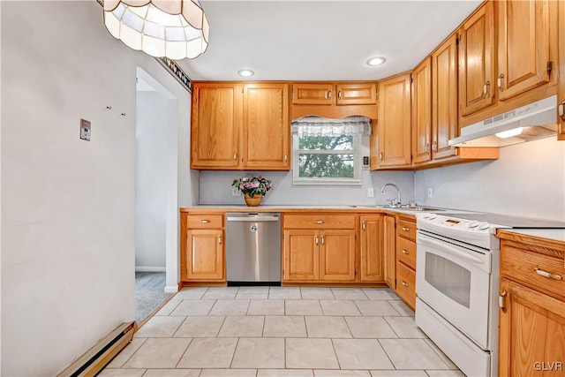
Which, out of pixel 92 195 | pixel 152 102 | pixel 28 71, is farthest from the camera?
pixel 152 102

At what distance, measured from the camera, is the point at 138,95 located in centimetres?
352

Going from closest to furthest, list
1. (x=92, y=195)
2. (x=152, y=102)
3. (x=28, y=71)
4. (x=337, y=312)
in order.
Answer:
(x=28, y=71)
(x=92, y=195)
(x=337, y=312)
(x=152, y=102)

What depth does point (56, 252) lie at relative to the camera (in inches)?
52.3

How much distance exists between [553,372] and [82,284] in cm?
228

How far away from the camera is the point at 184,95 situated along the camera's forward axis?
9.91ft

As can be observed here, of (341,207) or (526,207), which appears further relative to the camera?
(341,207)

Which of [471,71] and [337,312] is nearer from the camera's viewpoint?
[471,71]

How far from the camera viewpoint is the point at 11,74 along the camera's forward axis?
1.09 metres

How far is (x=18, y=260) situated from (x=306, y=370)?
1566mm

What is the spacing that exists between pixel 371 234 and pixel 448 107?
1.45 meters

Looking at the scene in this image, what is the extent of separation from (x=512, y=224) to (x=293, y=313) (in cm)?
171

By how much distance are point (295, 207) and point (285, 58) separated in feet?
5.19

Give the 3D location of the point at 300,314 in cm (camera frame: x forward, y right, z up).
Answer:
(231, 16, -110)

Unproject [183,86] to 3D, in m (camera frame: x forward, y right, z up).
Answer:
(2.94, -1.10, 1.14)

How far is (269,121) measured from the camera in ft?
10.5

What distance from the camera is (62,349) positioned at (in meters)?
1.35

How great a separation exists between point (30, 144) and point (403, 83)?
3.19 metres

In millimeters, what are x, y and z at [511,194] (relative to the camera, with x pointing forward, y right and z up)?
(2002, 1732, -47)

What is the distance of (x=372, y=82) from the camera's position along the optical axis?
10.5 ft

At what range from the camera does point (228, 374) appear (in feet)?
5.10

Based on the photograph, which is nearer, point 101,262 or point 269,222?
point 101,262

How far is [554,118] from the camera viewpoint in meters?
1.28
